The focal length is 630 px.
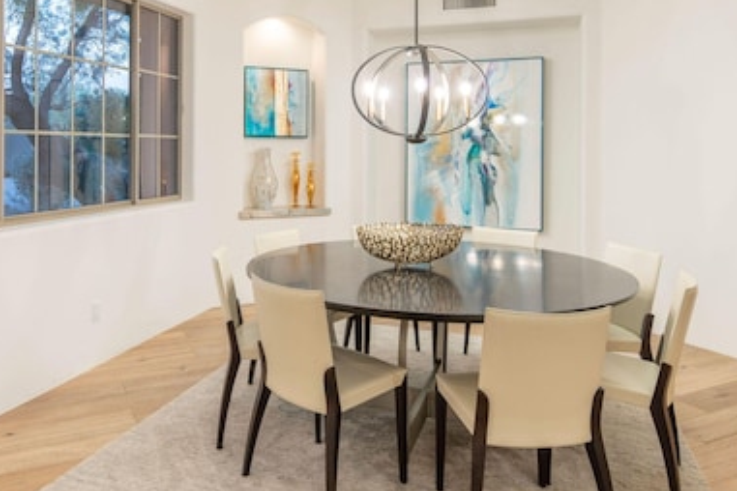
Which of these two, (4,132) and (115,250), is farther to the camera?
(115,250)

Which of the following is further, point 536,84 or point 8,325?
point 536,84

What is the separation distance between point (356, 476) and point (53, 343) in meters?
1.77

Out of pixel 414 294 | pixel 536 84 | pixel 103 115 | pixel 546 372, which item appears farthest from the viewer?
pixel 536 84

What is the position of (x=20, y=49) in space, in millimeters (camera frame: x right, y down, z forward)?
(-1762, -989, 2952)

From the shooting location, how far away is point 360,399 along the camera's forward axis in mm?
2338

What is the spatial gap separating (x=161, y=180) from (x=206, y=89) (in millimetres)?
771

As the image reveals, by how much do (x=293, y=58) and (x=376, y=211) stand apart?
1538mm

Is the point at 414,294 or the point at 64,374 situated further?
the point at 64,374

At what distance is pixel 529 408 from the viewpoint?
205cm

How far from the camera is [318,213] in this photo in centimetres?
527

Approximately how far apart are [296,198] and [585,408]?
3.67 metres

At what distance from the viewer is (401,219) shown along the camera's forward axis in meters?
5.66

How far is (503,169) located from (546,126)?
48cm

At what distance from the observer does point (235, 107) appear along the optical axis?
4809 mm

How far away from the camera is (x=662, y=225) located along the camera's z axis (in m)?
4.58

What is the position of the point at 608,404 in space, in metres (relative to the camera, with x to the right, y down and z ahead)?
(1.14, 0.75, 3.31)

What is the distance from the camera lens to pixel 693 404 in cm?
346

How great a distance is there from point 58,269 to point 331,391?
187cm

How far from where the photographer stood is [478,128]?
535 centimetres

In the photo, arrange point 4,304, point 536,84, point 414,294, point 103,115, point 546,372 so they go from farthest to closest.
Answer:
point 536,84, point 103,115, point 4,304, point 414,294, point 546,372

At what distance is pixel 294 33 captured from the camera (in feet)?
17.6

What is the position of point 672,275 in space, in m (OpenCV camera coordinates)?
(2.03, 0.18, 4.59)
